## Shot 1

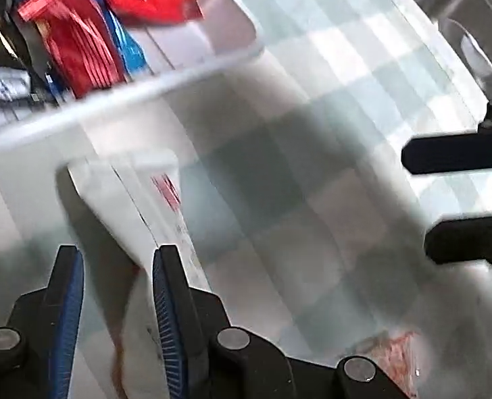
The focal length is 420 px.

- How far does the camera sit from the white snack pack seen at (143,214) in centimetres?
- 18 cm
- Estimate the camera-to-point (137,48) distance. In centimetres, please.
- 22 cm
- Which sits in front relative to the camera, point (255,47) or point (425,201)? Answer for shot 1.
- point (255,47)
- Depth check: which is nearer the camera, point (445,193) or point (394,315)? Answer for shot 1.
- point (394,315)
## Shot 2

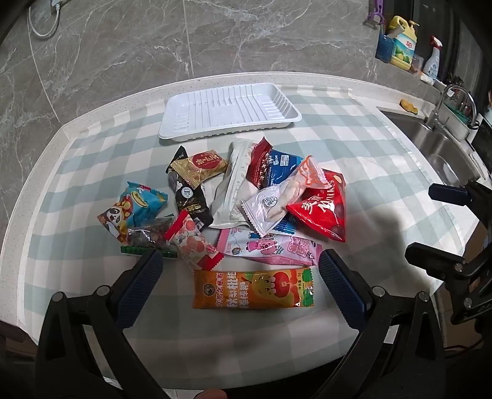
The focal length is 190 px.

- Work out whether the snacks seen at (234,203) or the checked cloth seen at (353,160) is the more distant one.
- the checked cloth
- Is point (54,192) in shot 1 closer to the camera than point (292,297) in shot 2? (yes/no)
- no
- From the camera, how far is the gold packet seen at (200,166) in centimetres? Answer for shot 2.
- 24 cm
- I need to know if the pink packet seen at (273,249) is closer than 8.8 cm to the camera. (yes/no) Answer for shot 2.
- no
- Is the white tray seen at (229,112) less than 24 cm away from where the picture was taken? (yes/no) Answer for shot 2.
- no
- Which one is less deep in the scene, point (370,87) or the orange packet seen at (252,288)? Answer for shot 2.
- the orange packet seen at (252,288)
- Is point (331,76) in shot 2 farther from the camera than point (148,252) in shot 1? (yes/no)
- yes
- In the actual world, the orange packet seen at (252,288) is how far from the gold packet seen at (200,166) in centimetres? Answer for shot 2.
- 16 cm
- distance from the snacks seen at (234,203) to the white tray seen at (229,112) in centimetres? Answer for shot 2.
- 27 cm
